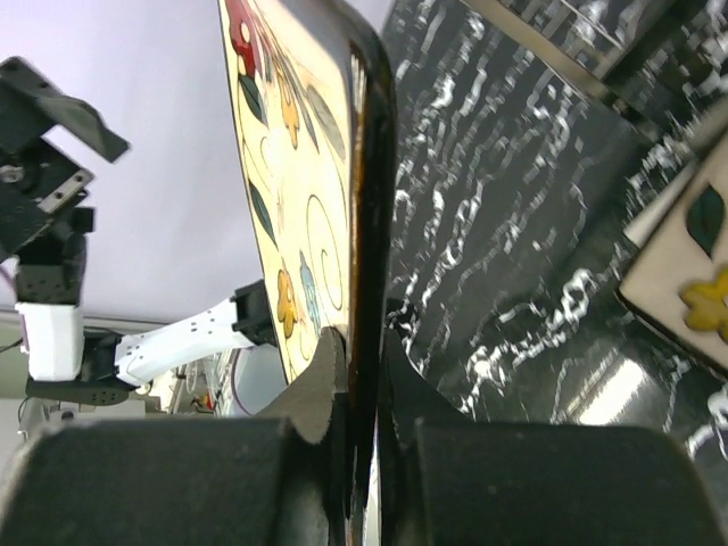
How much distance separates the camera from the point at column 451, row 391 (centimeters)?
47.5
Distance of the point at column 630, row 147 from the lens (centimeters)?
35.2
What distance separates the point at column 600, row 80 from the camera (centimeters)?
28.2
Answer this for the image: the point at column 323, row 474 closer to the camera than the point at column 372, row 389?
yes
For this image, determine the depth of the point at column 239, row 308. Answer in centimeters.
62.3
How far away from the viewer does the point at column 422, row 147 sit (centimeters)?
58.2
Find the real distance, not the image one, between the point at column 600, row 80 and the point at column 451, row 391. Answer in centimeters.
32.0
